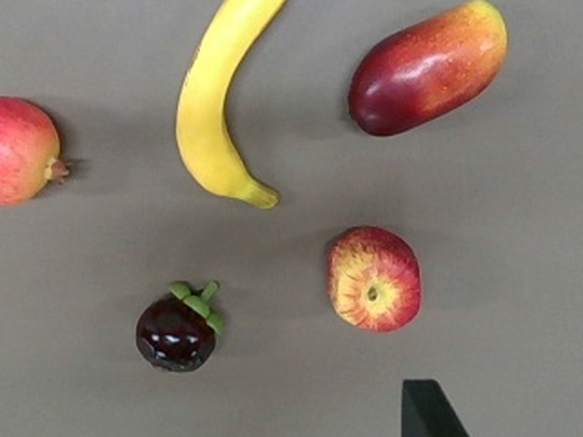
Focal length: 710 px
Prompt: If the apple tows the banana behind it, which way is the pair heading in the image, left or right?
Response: right

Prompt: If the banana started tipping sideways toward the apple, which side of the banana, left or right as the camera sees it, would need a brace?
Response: right

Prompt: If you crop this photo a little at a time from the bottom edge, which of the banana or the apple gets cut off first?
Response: the apple

